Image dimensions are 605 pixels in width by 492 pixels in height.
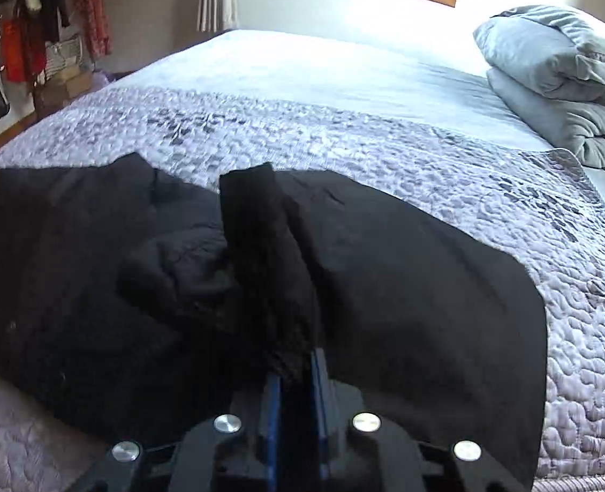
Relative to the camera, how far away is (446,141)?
578mm

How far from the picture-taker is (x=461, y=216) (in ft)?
1.196

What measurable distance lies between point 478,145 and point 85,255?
2.217 feet

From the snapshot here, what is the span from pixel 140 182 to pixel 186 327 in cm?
22.9

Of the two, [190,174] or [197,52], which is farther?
[197,52]

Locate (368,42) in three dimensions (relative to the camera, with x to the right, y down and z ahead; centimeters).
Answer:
(38.7, -121.7, 165.9)

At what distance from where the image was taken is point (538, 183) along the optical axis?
1.615 feet

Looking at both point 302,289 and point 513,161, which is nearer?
point 302,289

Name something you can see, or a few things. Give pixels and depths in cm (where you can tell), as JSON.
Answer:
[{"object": "clothes rack", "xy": [30, 31]}, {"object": "pants", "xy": [266, 256], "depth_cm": 12.5}, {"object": "folded grey duvet", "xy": [576, 85]}]

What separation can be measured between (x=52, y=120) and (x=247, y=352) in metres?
0.835

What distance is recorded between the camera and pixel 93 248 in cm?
23.3

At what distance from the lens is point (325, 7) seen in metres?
1.590

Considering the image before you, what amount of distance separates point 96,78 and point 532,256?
9.110ft

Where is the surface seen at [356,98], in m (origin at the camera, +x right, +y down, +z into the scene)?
(0.128, -0.355, 0.727)

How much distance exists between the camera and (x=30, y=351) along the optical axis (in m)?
0.164

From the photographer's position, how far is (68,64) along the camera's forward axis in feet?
5.387

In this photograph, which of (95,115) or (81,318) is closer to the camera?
(81,318)

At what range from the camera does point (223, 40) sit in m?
1.196
